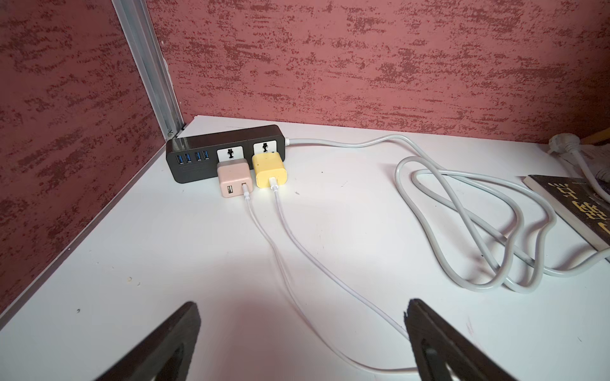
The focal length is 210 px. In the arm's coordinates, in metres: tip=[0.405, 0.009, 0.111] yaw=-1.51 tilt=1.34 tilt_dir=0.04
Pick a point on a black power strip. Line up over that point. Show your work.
Black power strip: pixel (193, 154)
Spot straight below the gripper: (294, 370)
Error right in the image ≈ -0.138 m
Error up in the image ≈ 0.199 m
Image right, in the arm's axes = (cos(yaw), sin(yaw)) = (cos(-1.51), sin(-1.51)) = (0.061, -0.998)
Image up, in the arm's axes = (-sin(yaw), cos(yaw)) = (0.998, 0.061)
Move = error right × image right + error up × image up = -0.138 × (0.061, -0.998) + 0.199 × (0.998, 0.061) = (0.190, 0.150) m
New position = tip + move = (0.405, 0.009) + (0.190, 0.150) = (0.595, 0.159) m
Length of the move = √(0.190² + 0.150²) = 0.242 m
Already lined up (within 0.02 m)? 0.242 ≥ 0.02, so no
